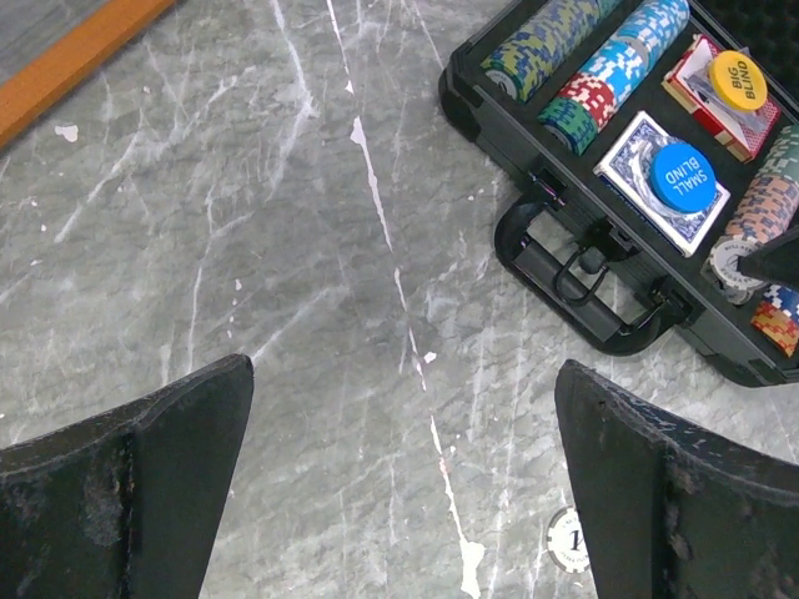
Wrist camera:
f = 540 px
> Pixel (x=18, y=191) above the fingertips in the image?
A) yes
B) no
A
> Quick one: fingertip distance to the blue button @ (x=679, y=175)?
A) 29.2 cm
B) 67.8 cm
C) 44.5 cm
A
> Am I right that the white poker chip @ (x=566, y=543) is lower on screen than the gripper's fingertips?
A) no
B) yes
B
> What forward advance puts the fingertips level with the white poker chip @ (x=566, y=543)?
1.9 cm
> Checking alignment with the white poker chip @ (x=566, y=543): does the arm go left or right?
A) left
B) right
B
